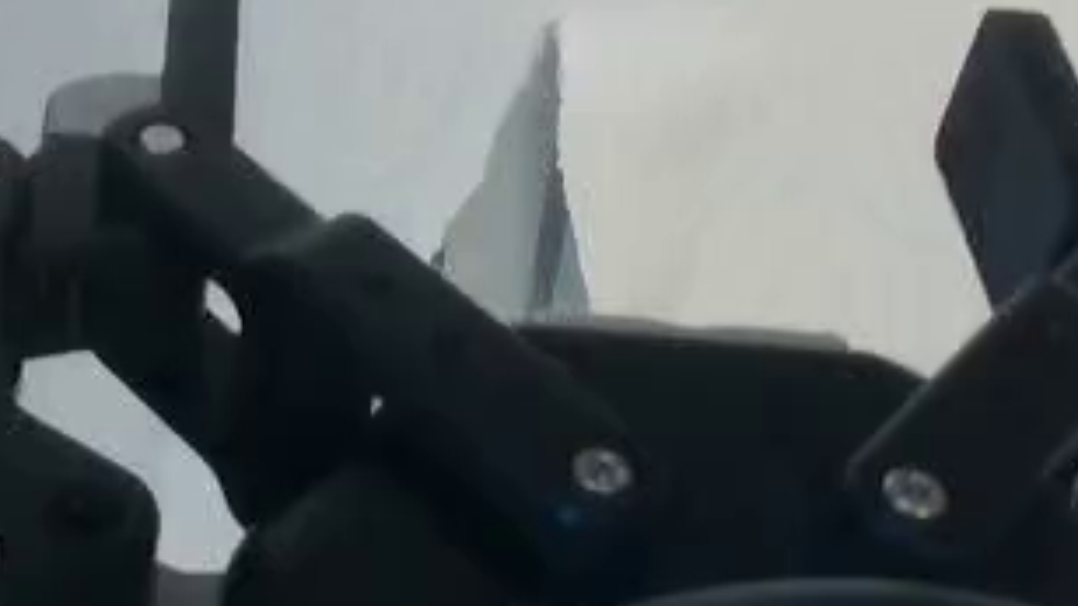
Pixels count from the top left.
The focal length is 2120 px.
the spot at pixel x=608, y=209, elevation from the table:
2.4 cm
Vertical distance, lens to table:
52.5 cm
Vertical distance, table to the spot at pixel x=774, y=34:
0.0 cm
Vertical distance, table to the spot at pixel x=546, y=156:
1.8 cm
